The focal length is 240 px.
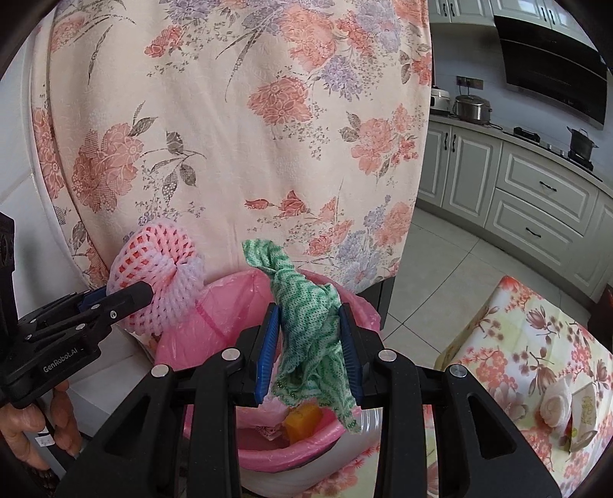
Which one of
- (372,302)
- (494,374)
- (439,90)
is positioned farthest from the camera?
(439,90)

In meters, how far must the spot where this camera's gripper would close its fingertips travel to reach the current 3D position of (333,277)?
0.353

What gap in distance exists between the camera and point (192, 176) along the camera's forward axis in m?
0.258

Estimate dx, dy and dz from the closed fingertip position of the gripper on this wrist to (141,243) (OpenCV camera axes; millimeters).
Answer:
(-127, -44, 17)

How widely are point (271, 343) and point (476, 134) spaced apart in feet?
5.528

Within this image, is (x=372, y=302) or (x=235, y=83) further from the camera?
(x=372, y=302)

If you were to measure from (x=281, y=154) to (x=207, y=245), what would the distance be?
0.163 meters

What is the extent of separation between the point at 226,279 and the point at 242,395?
253mm

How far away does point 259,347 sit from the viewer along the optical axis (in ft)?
0.270

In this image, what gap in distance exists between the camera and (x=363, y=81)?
0.317 m

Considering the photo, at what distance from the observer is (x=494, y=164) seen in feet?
3.531

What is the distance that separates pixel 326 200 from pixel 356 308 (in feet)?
0.642

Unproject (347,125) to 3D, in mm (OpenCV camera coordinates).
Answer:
(65, -211, 345)

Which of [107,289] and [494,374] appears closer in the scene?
[107,289]

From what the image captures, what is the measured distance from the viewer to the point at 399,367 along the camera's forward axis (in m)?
0.069

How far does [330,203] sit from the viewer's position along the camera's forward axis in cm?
38.6

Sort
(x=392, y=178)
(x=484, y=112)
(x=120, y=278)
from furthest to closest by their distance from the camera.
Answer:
(x=484, y=112) > (x=392, y=178) > (x=120, y=278)

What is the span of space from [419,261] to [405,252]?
0.379 ft

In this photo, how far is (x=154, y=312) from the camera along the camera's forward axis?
0.149 meters

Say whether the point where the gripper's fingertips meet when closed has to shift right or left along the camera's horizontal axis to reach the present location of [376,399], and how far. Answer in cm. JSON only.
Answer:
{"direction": "right", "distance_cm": 2.1}

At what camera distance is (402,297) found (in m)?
1.105

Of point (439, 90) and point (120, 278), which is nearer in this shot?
point (120, 278)

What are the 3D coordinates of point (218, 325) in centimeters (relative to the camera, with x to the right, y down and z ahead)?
(-13.1, 10.5, 31.6)

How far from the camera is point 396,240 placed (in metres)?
0.583

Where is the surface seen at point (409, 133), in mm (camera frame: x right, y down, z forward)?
(221, -261, 433)

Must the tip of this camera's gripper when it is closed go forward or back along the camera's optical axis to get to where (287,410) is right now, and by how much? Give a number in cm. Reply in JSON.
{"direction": "forward", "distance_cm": 12.1}

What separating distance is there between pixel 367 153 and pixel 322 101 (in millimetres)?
145
